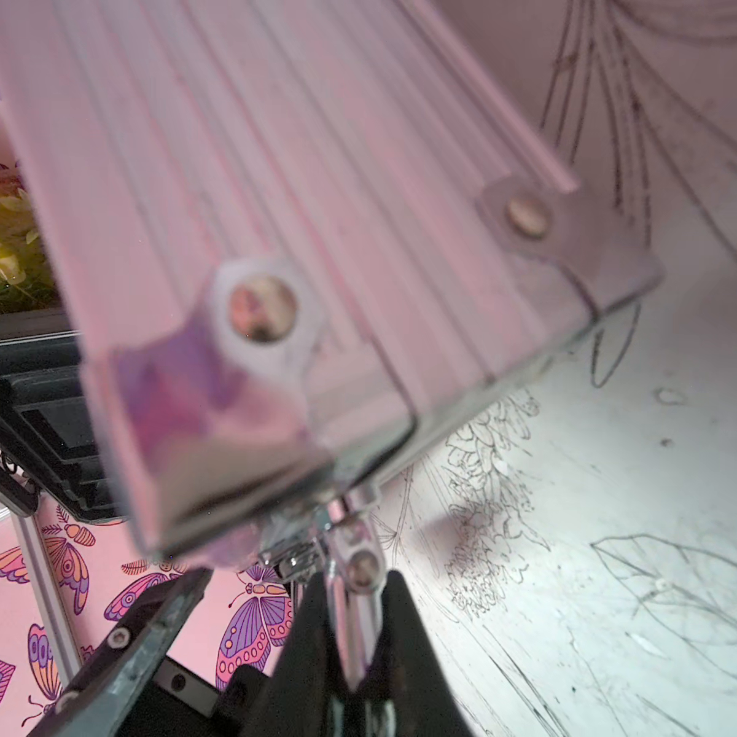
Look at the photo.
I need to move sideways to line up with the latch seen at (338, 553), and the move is 0.3 centimeters to the left.
